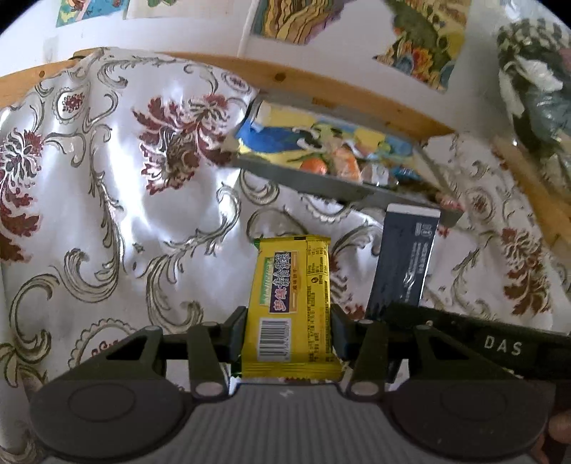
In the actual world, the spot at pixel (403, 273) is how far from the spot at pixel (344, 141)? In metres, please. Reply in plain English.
The spot at pixel (403, 273) and the spot at pixel (344, 141) sit about 0.275 m from each other.
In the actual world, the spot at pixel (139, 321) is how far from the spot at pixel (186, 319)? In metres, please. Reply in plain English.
The spot at pixel (139, 321) and the spot at pixel (186, 319) sit about 0.042 m from each other.
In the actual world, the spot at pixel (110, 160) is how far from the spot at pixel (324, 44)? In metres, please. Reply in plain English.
The spot at pixel (110, 160) and the spot at pixel (324, 44) sit about 0.524 m from each other.
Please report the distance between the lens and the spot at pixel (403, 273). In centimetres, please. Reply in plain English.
The distance between the lens and the spot at pixel (403, 273) is 18.1 cm.
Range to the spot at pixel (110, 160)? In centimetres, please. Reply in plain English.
The camera sees the spot at pixel (110, 160) at a depth of 20.8 cm.
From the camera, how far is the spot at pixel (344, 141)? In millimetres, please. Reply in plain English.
Measured from the camera, the spot at pixel (344, 141) is 385 mm away.
